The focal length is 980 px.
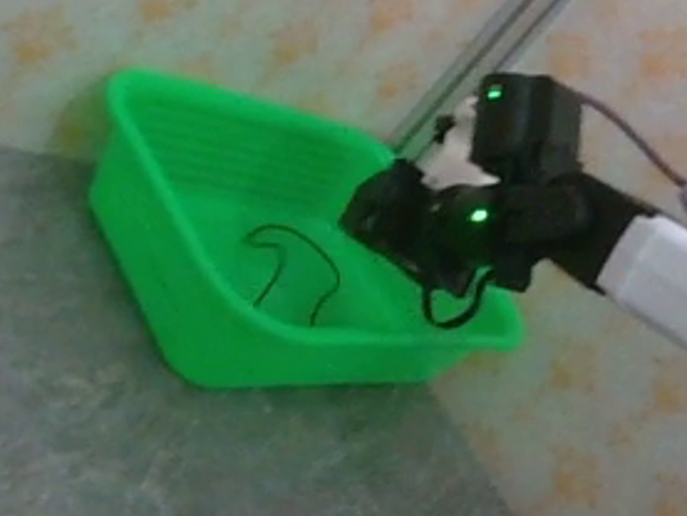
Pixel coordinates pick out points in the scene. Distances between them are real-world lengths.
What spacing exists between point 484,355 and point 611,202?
1.257 ft

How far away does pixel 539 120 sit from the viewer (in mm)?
627

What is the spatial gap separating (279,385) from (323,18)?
305 mm

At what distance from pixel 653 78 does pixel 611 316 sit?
0.21 meters

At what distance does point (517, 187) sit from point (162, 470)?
0.28m

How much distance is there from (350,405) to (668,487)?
0.880 ft

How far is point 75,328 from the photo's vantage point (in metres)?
0.64

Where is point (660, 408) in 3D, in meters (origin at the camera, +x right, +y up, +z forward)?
(0.261, -0.121, 0.823)

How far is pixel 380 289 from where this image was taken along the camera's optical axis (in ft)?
3.07

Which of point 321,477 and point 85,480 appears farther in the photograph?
point 321,477

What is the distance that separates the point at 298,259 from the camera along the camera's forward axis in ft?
2.90

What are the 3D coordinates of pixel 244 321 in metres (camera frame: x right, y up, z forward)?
(-0.060, -0.037, 0.602)

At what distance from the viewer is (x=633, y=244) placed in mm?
549

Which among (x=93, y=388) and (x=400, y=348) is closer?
(x=93, y=388)

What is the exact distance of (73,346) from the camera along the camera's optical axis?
626mm

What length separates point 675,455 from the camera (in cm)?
81.4

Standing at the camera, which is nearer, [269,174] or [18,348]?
[18,348]

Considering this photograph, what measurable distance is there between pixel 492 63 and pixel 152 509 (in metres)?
0.54

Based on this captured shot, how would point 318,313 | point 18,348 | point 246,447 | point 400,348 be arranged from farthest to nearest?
point 318,313 → point 400,348 → point 246,447 → point 18,348

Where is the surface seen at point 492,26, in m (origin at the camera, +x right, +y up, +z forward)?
(0.142, 0.221, 0.915)

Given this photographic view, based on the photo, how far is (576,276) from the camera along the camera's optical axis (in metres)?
0.58

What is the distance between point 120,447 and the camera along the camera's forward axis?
0.59 m

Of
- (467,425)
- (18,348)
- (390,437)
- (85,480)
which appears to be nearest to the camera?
(85,480)
